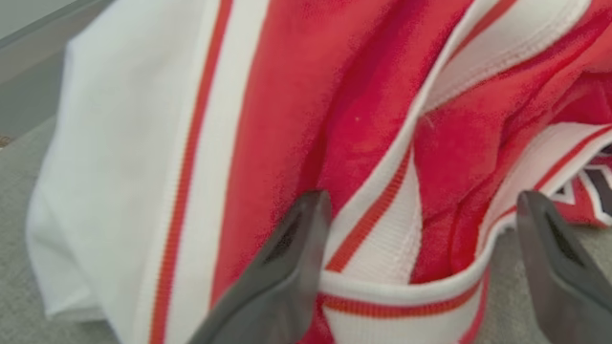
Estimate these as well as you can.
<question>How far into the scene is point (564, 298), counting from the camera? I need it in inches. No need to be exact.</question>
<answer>3</answer>
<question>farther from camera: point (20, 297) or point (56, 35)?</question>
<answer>point (56, 35)</answer>
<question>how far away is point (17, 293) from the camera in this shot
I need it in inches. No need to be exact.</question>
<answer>6</answer>
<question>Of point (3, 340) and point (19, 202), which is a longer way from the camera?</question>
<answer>point (19, 202)</answer>
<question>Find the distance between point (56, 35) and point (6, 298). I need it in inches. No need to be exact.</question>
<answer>36</answer>
